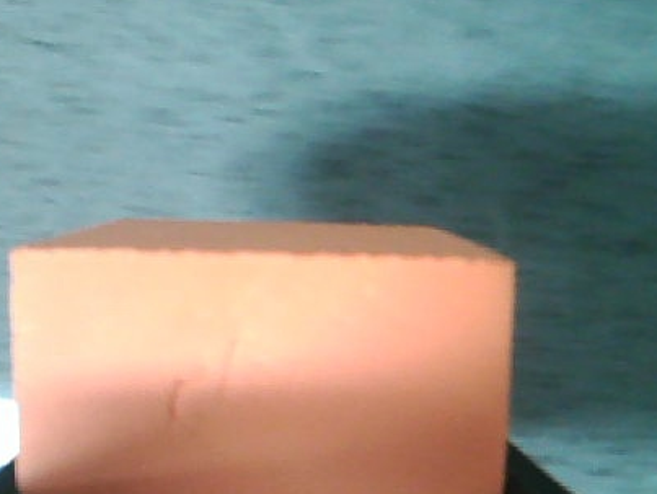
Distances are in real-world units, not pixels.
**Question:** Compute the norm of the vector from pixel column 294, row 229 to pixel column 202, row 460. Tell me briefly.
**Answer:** Roughly 4.0 cm in a straight line.

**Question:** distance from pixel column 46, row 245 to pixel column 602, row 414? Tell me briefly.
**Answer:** It comes to 13.2 cm.

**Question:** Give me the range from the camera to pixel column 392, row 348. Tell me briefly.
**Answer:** Depth: 9.6 cm.

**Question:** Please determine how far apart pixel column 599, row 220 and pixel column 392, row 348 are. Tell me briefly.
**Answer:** Somewhere around 10.0 cm.

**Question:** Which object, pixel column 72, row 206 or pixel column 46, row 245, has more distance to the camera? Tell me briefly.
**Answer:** Pixel column 72, row 206 is the farther one.

